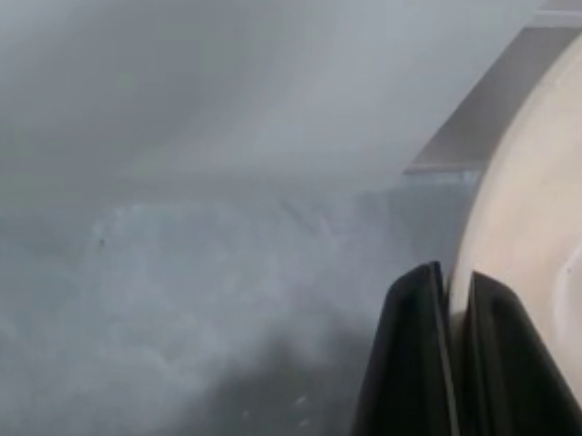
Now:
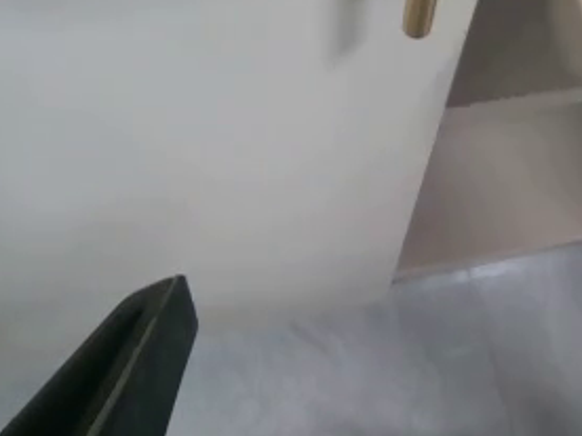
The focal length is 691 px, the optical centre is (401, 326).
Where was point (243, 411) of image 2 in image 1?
[223, 280]
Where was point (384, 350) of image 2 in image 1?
[371, 240]
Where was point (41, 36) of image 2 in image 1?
out of view
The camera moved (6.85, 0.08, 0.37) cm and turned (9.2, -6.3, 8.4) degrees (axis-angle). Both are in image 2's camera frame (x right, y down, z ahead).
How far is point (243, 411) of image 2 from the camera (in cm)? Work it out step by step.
Same point in image 1: (223, 280)
Lens distortion: small
With the camera's turn undone = (223, 280) rotated by (-9.2, 6.3, -8.4) degrees = (305, 411)
Parallax in x = 305 - 243 = 62 px
Pixels from centre = 305 - 401 = -96 px
Depth = (focal length * move right - pixels from centre * move ahead) / parallax = (691 * 6.85 - (-96) * 0.37) / 62 = (4733.35 - (-35.52)) / 62 = 4768.87 / 62 = 76.9 cm
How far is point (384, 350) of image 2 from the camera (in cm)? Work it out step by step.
Same point in image 1: (371, 240)
Lens distortion: small
With the camera's turn undone = (371, 240) rotated by (-9.2, 6.3, -8.4) degrees = (443, 351)
Parallax in x = 443 - 384 = 59 px
Pixels from centre = 443 - 401 = 42 px
Depth = (focal length * move right - pixels from centre * move ahead) / parallax = (691 * 6.85 - 42 * 0.37) / 59 = (4733.35 - 15.54) / 59 = 4717.81 / 59 = 80.0 cm
